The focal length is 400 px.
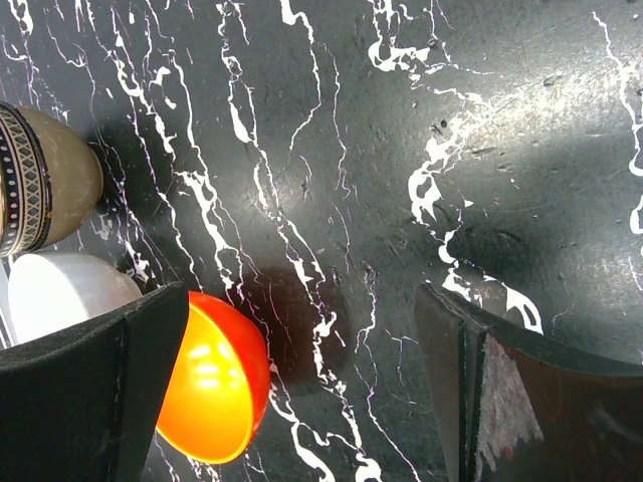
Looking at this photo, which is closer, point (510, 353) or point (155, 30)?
point (510, 353)

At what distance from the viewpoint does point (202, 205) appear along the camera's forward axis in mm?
280

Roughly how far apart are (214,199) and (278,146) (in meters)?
0.066

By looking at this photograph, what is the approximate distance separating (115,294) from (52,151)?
0.109 m

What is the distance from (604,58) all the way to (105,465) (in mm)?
217

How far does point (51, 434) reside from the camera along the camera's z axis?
3.09 inches

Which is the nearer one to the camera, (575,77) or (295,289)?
(575,77)

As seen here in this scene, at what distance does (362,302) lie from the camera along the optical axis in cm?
23.2

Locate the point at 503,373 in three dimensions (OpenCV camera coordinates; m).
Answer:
(0.033, 0.023, 0.071)

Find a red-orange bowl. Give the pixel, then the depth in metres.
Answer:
(216, 387), 0.282 metres

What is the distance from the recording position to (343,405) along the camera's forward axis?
0.256 m

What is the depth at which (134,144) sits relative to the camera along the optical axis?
302 millimetres

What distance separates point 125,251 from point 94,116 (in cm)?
11.3

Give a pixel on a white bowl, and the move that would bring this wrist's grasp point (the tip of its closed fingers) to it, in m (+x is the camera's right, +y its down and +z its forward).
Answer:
[60, 291], offset (-0.177, 0.016, 0.128)

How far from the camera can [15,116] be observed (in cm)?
26.5

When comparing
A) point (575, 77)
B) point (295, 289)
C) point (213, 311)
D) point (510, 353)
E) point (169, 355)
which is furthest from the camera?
point (295, 289)

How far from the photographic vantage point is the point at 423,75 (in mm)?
189

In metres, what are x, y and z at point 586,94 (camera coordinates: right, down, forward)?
(0.108, -0.061, 0.160)

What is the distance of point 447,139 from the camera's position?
0.623 ft
